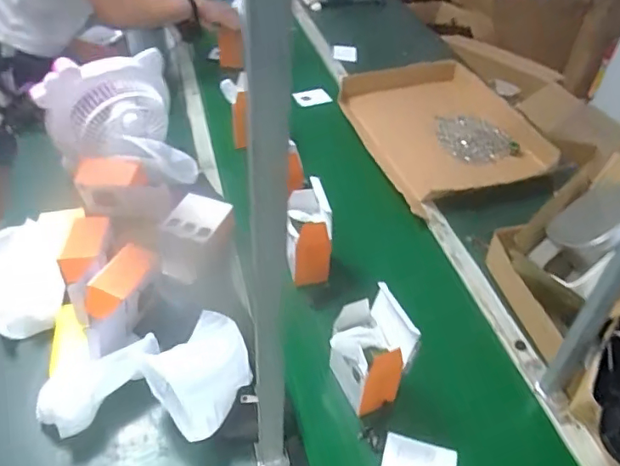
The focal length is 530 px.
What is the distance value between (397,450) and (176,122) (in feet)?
2.62

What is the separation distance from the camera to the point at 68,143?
41.19 inches

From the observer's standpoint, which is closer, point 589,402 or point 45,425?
point 589,402

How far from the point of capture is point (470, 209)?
3.653 ft

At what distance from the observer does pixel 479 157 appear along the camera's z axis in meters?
1.24

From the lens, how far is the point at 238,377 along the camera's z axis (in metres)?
0.74

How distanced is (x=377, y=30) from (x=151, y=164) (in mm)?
974

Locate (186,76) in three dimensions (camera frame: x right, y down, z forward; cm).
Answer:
(-32.5, -41.2, 140.1)

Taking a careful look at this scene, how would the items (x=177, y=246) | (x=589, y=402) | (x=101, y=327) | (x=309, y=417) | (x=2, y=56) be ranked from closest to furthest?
(x=589, y=402)
(x=101, y=327)
(x=309, y=417)
(x=177, y=246)
(x=2, y=56)

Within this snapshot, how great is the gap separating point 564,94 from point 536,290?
1.42m

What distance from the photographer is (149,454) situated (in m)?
0.73

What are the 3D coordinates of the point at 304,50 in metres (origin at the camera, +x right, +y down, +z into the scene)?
(-0.013, -0.438, 1.283)

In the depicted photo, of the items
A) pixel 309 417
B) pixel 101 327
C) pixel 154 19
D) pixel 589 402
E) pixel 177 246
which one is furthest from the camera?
pixel 154 19

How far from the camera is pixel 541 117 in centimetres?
195.8

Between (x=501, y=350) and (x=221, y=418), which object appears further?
(x=501, y=350)

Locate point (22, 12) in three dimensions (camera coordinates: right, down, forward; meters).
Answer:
(-0.681, -0.522, 1.264)

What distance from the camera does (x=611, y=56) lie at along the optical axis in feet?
8.15

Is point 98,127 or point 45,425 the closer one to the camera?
point 45,425

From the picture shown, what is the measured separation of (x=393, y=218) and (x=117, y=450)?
2.162 feet

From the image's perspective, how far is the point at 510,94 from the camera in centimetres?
200.8

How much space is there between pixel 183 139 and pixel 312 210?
39.4cm

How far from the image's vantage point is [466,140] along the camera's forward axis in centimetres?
126.7

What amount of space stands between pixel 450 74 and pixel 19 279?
3.725 feet
